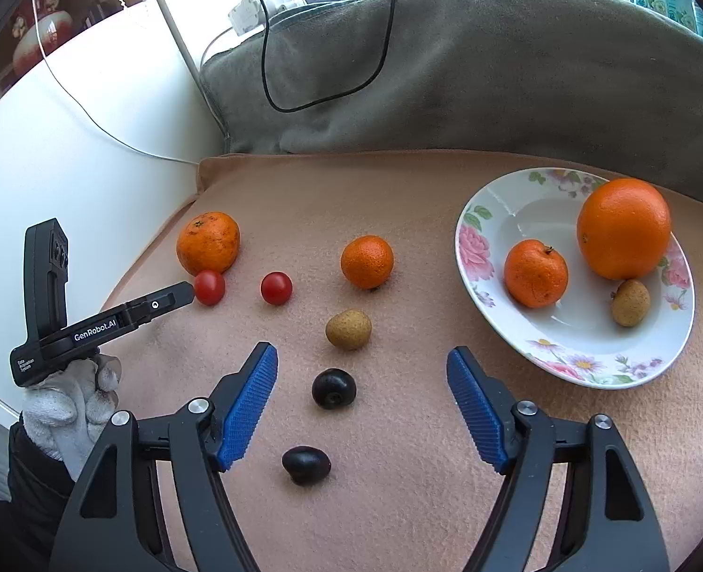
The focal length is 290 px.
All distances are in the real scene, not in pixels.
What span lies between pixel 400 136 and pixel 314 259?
0.155 metres

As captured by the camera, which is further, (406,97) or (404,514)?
(406,97)

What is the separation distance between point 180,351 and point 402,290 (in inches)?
7.77

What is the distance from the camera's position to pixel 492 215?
0.182 metres

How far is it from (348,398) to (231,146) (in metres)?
0.438

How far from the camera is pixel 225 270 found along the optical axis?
0.270m

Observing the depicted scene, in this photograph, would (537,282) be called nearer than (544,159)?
Yes

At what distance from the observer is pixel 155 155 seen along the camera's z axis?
0.340m

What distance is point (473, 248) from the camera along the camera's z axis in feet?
0.544

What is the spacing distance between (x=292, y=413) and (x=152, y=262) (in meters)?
0.332

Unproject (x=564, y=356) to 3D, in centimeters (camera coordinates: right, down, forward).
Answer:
(10.3, 3.6, 11.0)

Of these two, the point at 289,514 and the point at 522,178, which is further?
the point at 522,178

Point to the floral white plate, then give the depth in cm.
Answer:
(480, 231), 17.5 cm

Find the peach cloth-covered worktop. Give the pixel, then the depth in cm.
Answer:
(405, 471), 12.2 cm

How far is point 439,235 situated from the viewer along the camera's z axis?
214 mm

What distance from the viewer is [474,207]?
0.182 metres

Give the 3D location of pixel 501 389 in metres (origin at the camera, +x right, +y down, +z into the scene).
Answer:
(0.046, 0.033, 0.077)

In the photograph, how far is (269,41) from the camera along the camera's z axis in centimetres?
22.5

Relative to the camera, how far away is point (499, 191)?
187 mm
